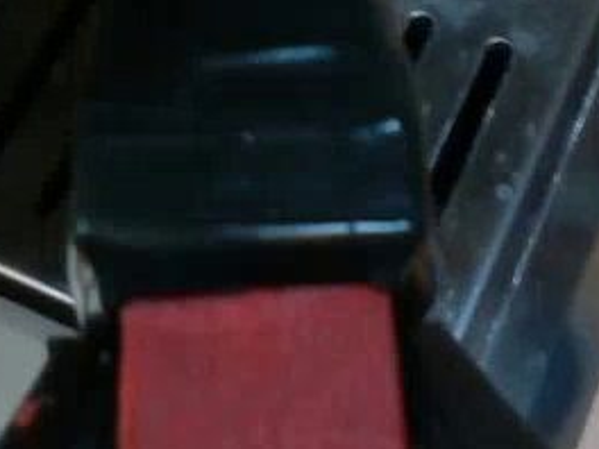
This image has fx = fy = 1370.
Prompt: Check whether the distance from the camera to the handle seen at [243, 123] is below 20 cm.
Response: yes

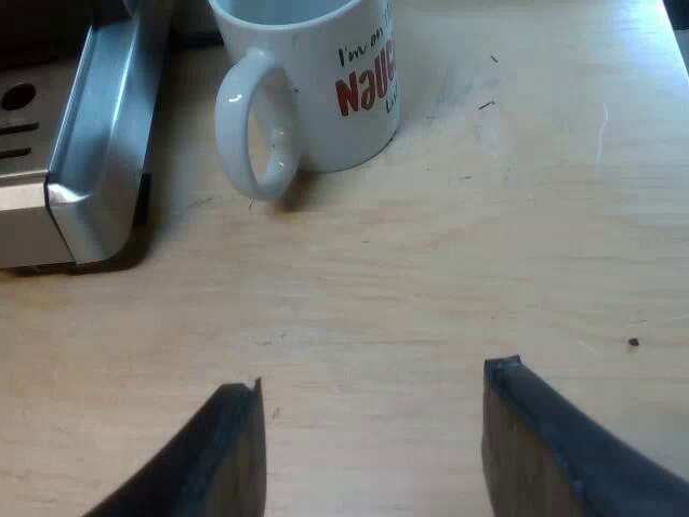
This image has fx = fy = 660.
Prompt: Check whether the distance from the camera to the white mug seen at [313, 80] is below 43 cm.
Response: yes

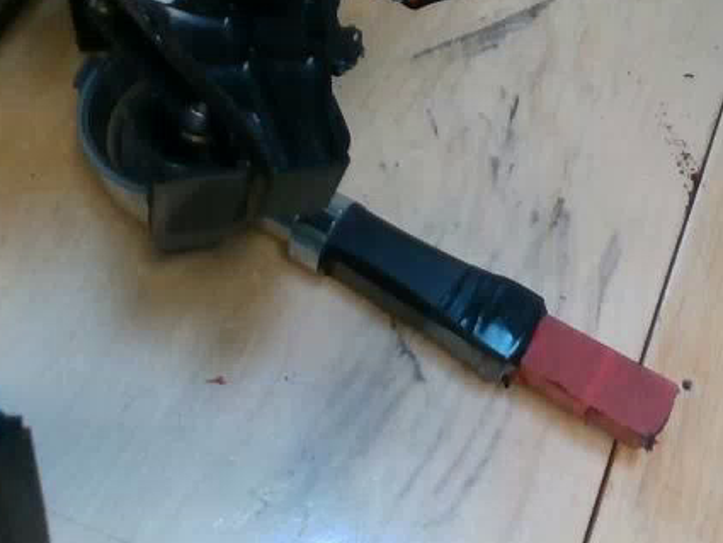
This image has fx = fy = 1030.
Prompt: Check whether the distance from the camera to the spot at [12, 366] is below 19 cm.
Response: no

